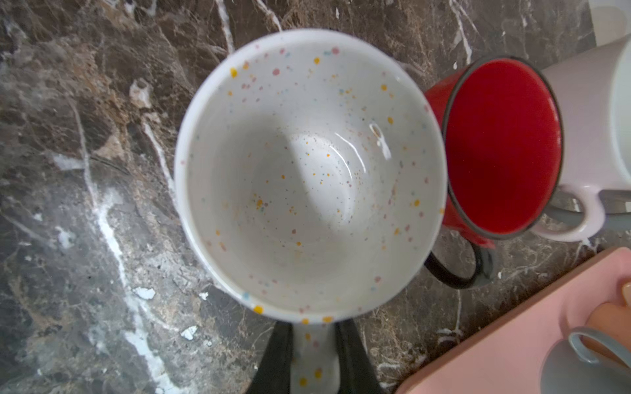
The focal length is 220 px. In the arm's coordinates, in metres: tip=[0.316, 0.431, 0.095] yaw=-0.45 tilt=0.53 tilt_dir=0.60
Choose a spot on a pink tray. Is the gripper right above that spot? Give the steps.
Pink tray: at (496, 363)
Where the gripper would land: (312, 321)
Offset right in the image ≈ 0.226 m
Offset up in the image ≈ -0.122 m
Image right, in the arm's axes = (cos(yaw), sin(yaw)) = (cos(-0.45), sin(-0.45)) = (0.900, -0.435)
Image up, in the arm's axes = (-sin(yaw), cos(yaw)) = (0.435, 0.900)
Move = offset right × image right + offset up × image up = 0.226 × (0.900, -0.435) + (-0.122) × (0.435, 0.900) = (0.150, -0.208) m
Goal = tip + move = (0.316, 0.431) + (0.150, -0.208) = (0.466, 0.223) m
Length of the move = √(0.150² + (-0.208)²) = 0.256 m
Lined up (within 0.02 m)? 0.256 ≥ 0.02, so no
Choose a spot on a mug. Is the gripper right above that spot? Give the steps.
Mug: at (312, 166)
Where the gripper would land: (312, 321)
Offset right in the image ≈ 0.009 m
Offset up in the image ≈ 0.066 m
Image right, in the arm's axes = (cos(yaw), sin(yaw)) = (cos(-0.45), sin(-0.45)) = (0.900, -0.435)
Image up, in the arm's axes = (-sin(yaw), cos(yaw)) = (0.435, 0.900)
Move = offset right × image right + offset up × image up = 0.009 × (0.900, -0.435) + 0.066 × (0.435, 0.900) = (0.037, 0.055) m
Goal = tip + move = (0.316, 0.431) + (0.037, 0.055) = (0.353, 0.486) m
Length of the move = √(0.037² + 0.055²) = 0.066 m
Lined up (within 0.02 m)? 0.066 ≥ 0.02, so no
